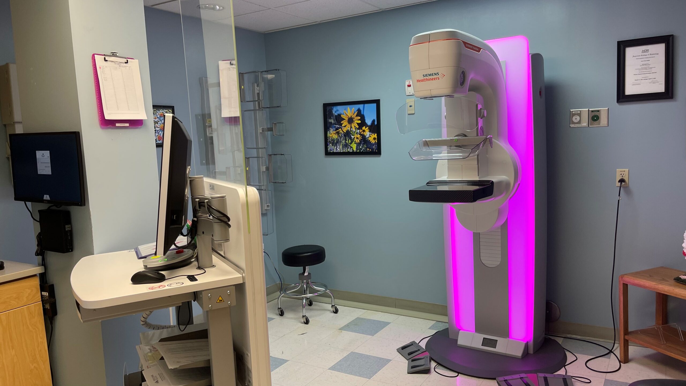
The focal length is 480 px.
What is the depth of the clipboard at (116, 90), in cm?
233.6
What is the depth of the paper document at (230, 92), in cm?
187.5
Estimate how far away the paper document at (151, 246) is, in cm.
217.0
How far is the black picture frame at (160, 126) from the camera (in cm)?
361.1
